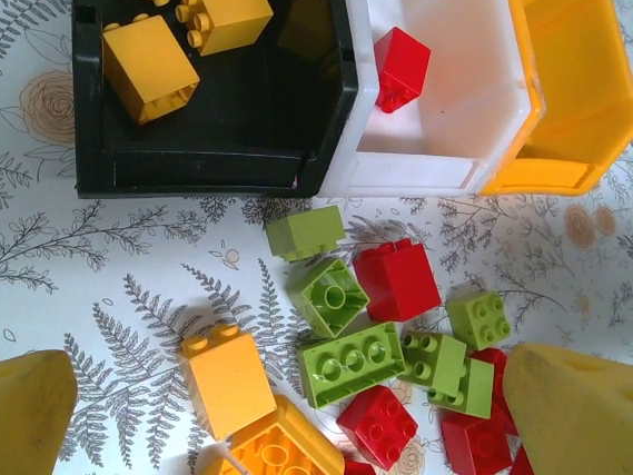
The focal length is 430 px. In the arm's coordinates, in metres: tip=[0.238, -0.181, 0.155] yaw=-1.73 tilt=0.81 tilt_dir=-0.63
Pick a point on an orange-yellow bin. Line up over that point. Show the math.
Orange-yellow bin: pixel (574, 135)
Spot straight below the gripper: (165, 341)
Error right in the image: about 0.299 m
Error up in the image: about 0.148 m
Image right, in the arm's axes = (cos(yaw), sin(yaw)) = (cos(-1.73), sin(-1.73)) = (-0.159, -0.987)
Image up, in the arm's axes = (-sin(yaw), cos(yaw)) = (0.987, -0.159)
Move = error right * image right + error up * image up = 0.299 * (-0.159, -0.987) + 0.148 * (0.987, -0.159) = (0.099, -0.319) m
New position = tip + move = (0.238, -0.181) + (0.099, -0.319) = (0.337, -0.500) m
Length of the move = sqrt(0.099^2 + (-0.319)^2) = 0.334 m
Lined up before moving (within 0.02 m)? 0.334 >= 0.02, so no
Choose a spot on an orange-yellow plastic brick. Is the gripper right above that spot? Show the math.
Orange-yellow plastic brick: pixel (221, 364)
Spot straight below the gripper: (165, 341)
Error right in the image: about 0.020 m
Error up in the image: about -0.009 m
Image right, in the arm's axes = (cos(yaw), sin(yaw)) = (cos(-1.73), sin(-1.73)) = (-0.159, -0.987)
Image up, in the arm's axes = (-sin(yaw), cos(yaw)) = (0.987, -0.159)
Move = error right * image right + error up * image up = 0.020 * (-0.159, -0.987) + (-0.009) * (0.987, -0.159) = (-0.012, -0.018) m
New position = tip + move = (0.238, -0.181) + (-0.012, -0.018) = (0.226, -0.199) m
Length of the move = sqrt((-0.012)^2 + (-0.018)^2) = 0.022 m
Lined up (within 0.02 m)? 0.022 >= 0.02, so no
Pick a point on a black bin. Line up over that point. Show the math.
Black bin: pixel (258, 129)
Spot straight below the gripper: (165, 341)
Error right in the image: about 0.046 m
Error up in the image: about 0.121 m
Image right, in the arm's axes = (cos(yaw), sin(yaw)) = (cos(-1.73), sin(-1.73)) = (-0.159, -0.987)
Image up, in the arm's axes = (-sin(yaw), cos(yaw)) = (0.987, -0.159)
Move = error right * image right + error up * image up = 0.046 * (-0.159, -0.987) + 0.121 * (0.987, -0.159) = (0.112, -0.065) m
New position = tip + move = (0.238, -0.181) + (0.112, -0.065) = (0.350, -0.246) m
Length of the move = sqrt(0.112^2 + (-0.065)^2) = 0.129 m
Lined up before moving (within 0.02 m)? 0.129 >= 0.02, so no
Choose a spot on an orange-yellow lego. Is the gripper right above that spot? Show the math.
Orange-yellow lego: pixel (224, 8)
Spot straight below the gripper: (165, 341)
Error right in the image: about 0.013 m
Error up in the image: about 0.172 m
Image right, in the arm's axes = (cos(yaw), sin(yaw)) = (cos(-1.73), sin(-1.73)) = (-0.159, -0.987)
Image up, in the arm's axes = (-sin(yaw), cos(yaw)) = (0.987, -0.159)
Move = error right * image right + error up * image up = 0.013 * (-0.159, -0.987) + 0.172 * (0.987, -0.159) = (0.168, -0.040) m
New position = tip + move = (0.238, -0.181) + (0.168, -0.040) = (0.406, -0.221) m
Length of the move = sqrt(0.168^2 + (-0.040)^2) = 0.173 m
Lined up (within 0.02 m)? 0.173 >= 0.02, so no
